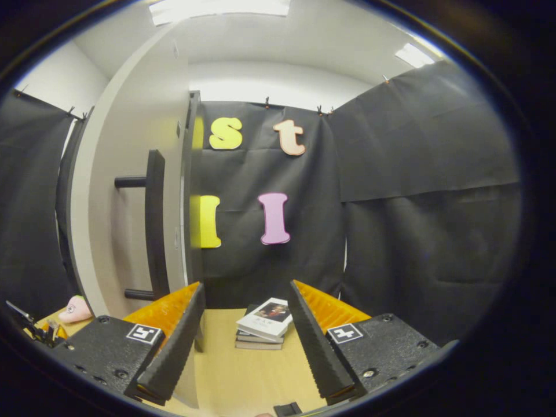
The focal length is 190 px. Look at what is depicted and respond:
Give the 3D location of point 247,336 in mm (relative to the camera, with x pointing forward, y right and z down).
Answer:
(484, -79, 496)

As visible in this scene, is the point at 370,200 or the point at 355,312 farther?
the point at 370,200

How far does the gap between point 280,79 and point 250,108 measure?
1.365 feet

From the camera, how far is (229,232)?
35.51 inches

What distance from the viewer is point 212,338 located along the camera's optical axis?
1.763ft

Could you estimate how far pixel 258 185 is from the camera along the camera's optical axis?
38.03 inches

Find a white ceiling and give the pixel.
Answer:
(272, 52)

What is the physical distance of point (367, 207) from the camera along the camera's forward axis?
87.7 cm

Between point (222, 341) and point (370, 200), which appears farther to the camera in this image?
point (370, 200)

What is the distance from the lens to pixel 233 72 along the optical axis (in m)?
1.002

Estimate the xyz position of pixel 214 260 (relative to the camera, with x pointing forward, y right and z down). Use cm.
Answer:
(86.9, -31.7, 30.3)

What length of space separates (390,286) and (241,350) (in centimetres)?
72.2

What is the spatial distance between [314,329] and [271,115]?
1230 millimetres

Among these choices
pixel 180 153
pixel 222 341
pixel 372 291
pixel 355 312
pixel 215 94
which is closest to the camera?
pixel 355 312

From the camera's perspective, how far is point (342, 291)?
98.2 cm

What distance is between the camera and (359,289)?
86.7 centimetres

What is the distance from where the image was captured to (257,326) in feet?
1.653

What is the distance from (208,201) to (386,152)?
935mm
